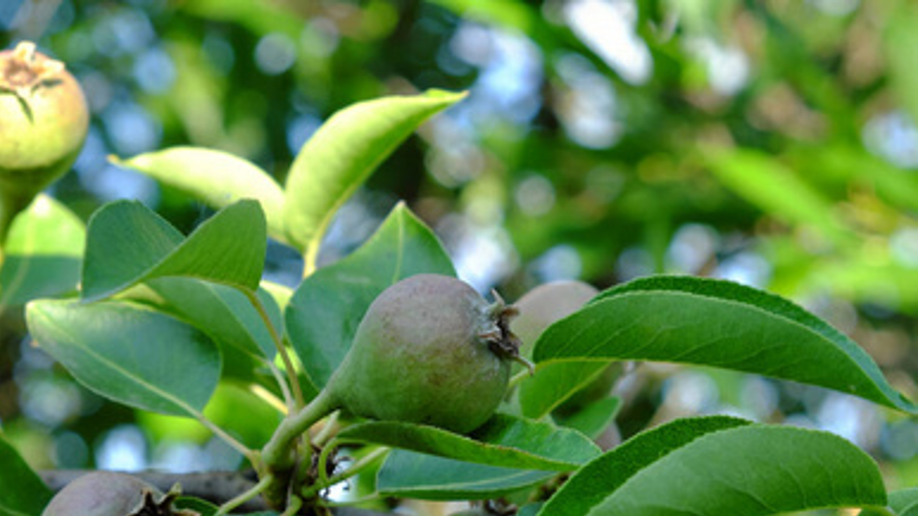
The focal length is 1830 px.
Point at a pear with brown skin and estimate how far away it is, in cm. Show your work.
Location: (429, 355)
Opposite edges: (327, 386), (512, 334)
Apparent size = sqrt((512 - 327)^2 + (386 - 334)^2) = 192 px
Actual size: about 3.4 cm
Depth = focal length * actual size / apparent size = 1830 * 3.4 / 192 = 32.4 cm
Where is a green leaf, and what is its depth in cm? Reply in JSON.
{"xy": [686, 493], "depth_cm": 29.2}
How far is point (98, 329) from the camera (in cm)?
41.3
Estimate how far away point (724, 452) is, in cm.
29.3
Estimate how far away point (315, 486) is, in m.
0.365
